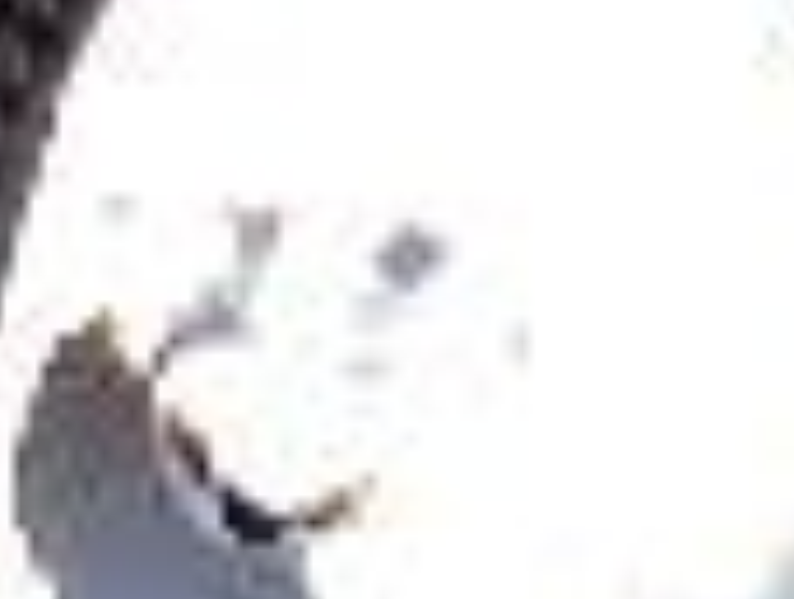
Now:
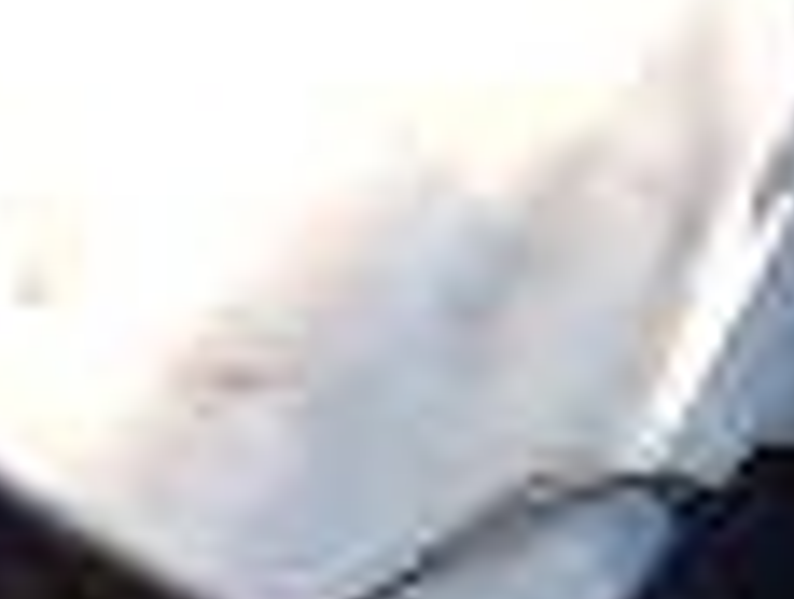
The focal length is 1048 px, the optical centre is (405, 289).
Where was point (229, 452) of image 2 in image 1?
out of view
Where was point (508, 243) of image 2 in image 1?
out of view
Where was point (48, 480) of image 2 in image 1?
out of view
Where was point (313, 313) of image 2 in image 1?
out of view
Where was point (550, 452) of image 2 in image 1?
out of view
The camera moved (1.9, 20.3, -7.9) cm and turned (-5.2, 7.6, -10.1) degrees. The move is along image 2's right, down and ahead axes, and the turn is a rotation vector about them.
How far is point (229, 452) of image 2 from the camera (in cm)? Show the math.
In image 1: out of view, so can't triangulate
Depth by eye ≈ 60.9 cm
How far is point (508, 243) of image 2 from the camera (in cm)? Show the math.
In image 1: out of view, so can't triangulate
Depth by eye ≈ 64.4 cm
